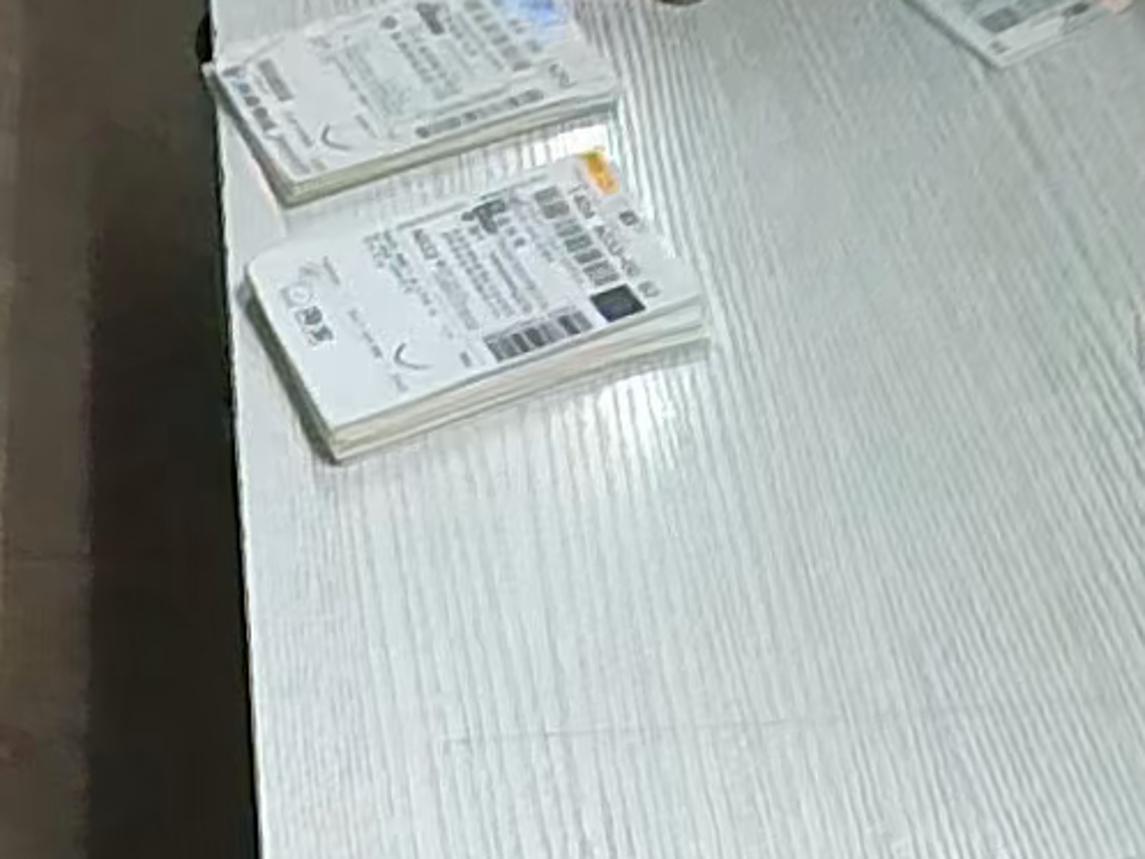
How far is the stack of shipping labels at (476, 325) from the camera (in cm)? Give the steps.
Endpoints: (278, 367), (665, 240)
Physical span: about 13.5 cm
Span in pixels = sqrt((665 - 278)^2 + (367 - 240)^2) = 407 px
Focal length: about 1320 px
Depth = focal length * physical span / span in pixels = 1320 * 13.5 / 407 = 43.8 cm
